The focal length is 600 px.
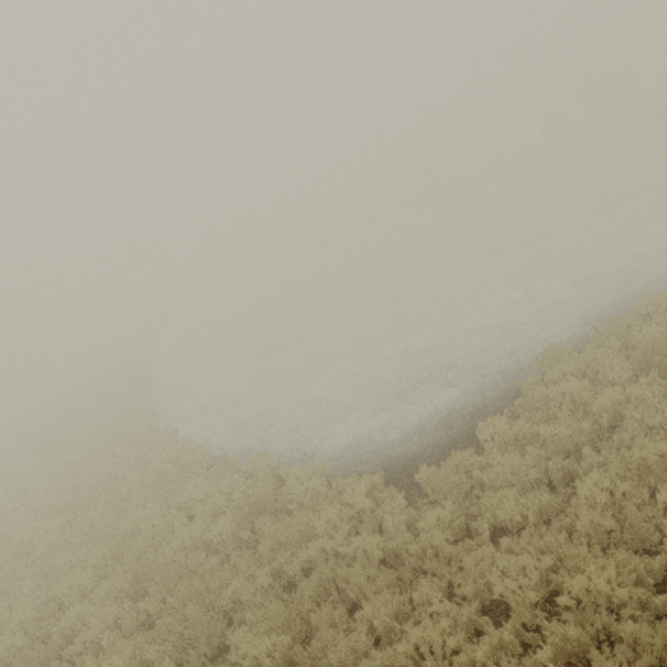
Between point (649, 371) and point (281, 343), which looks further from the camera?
point (281, 343)

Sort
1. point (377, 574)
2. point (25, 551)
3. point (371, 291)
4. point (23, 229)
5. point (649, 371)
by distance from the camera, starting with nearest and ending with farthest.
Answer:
1. point (377, 574)
2. point (649, 371)
3. point (25, 551)
4. point (371, 291)
5. point (23, 229)

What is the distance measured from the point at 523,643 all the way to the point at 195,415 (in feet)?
50.3

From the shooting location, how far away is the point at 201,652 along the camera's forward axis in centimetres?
737

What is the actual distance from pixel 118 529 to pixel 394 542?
6.36 m

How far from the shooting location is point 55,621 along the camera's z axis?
9682 millimetres

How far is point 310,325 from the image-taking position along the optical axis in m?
27.6

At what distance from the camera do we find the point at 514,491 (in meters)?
7.54

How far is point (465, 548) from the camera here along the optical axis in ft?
23.4

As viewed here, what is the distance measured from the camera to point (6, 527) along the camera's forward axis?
14.5m

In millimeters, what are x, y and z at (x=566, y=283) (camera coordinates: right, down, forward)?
(6539, -1349, 16854)

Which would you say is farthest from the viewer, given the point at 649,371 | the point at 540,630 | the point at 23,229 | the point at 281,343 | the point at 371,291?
the point at 23,229

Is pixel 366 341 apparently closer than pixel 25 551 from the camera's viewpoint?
No

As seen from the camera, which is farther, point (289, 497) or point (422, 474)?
point (289, 497)

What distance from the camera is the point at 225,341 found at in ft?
105

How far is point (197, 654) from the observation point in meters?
7.34

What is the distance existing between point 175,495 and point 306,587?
18.4 ft
